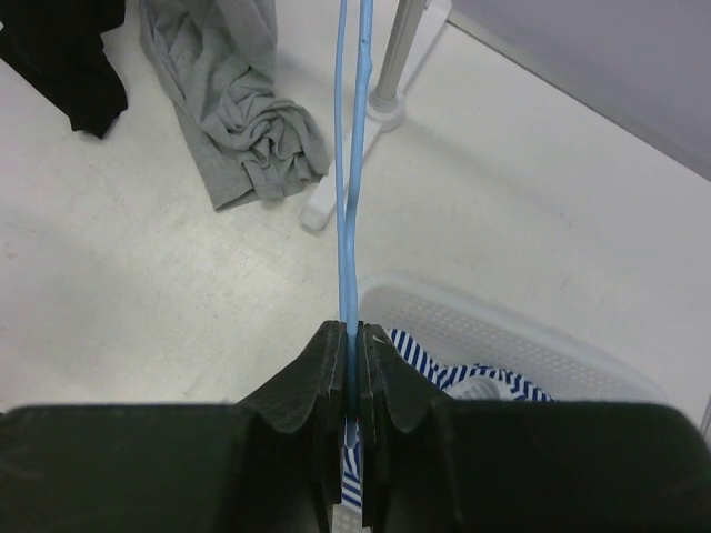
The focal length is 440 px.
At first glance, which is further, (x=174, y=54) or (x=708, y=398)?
(x=708, y=398)

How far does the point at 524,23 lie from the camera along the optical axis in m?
0.597

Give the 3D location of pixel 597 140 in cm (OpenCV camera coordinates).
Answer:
(34.3, -17.5, 60.9)

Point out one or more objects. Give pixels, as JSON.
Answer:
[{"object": "blue hanger", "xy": [347, 223]}]

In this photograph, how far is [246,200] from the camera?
0.526m

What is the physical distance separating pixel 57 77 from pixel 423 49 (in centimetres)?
44.1

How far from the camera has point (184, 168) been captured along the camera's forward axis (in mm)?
525

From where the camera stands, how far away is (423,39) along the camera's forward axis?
22.84 inches

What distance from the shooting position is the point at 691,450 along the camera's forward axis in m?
0.031

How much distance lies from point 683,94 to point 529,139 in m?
0.203

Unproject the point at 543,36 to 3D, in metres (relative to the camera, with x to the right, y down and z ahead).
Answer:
(0.263, -0.316, 0.598)

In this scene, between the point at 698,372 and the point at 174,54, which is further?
the point at 698,372

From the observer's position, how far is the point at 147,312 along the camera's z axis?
489 mm

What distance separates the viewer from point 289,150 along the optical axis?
525 millimetres

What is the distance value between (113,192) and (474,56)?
1.662ft

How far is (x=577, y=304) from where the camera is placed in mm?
558

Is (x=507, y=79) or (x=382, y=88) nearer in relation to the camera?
(x=382, y=88)

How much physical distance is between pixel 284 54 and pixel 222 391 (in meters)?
0.428
